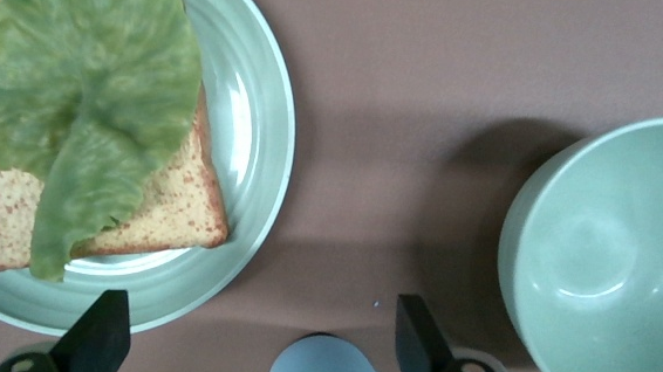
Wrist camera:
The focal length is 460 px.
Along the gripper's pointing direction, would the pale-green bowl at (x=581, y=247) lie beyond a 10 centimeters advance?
no
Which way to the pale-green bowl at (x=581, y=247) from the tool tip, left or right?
right
